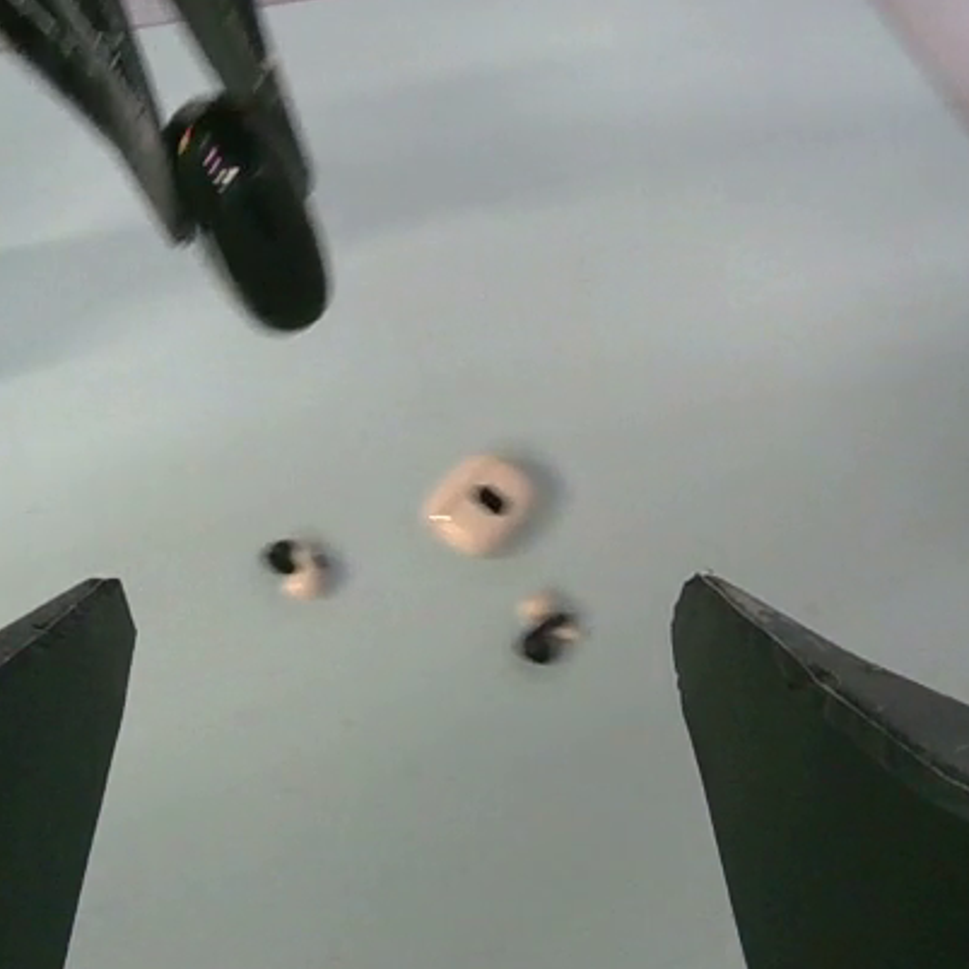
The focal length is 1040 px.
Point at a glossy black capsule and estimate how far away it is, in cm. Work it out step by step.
Pixel: (237, 191)
Edges: (188, 106), (313, 323)
Size in pixels = √((313 − 188)² + (323 − 106)²) = 250 px
Actual size ≈ 5.3 cm
Depth = focal length × actual size ÷ size in pixels = 1040 × 5.3 ÷ 250 = 22.0 cm
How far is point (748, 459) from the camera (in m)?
0.555
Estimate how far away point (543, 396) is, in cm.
57.7
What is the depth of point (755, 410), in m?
0.570
